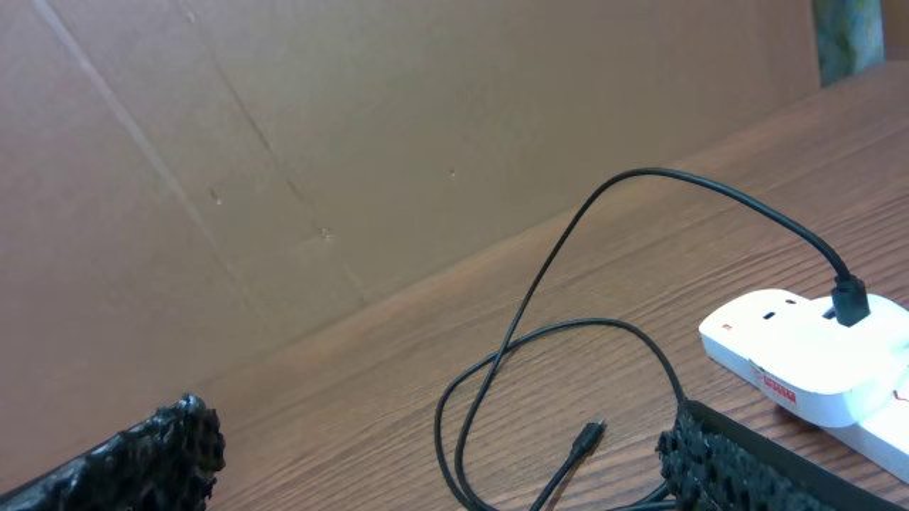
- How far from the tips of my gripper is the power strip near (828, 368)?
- 222 millimeters
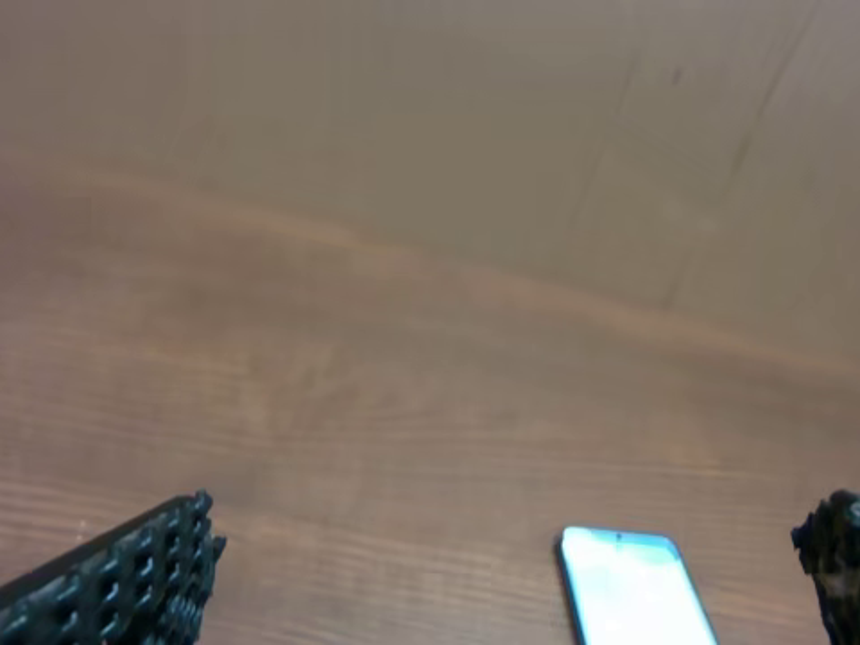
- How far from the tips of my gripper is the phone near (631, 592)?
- 252 millimeters
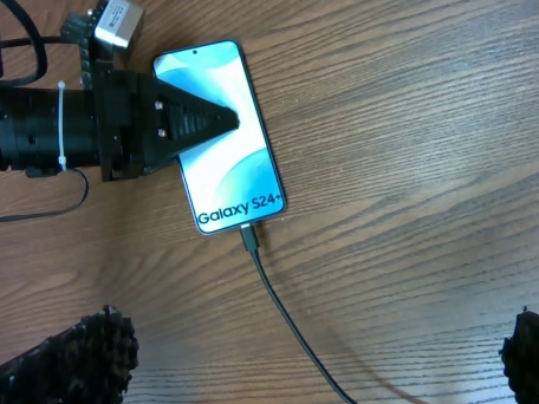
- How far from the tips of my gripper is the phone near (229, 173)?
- 250 millimeters
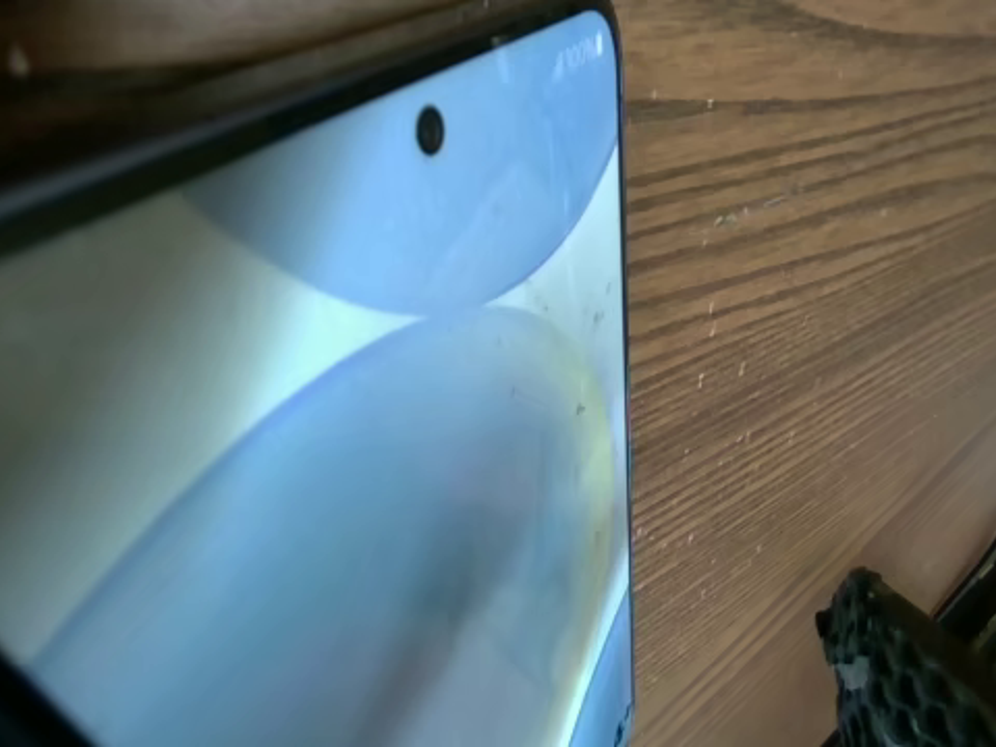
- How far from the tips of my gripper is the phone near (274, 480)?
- 47 millimeters
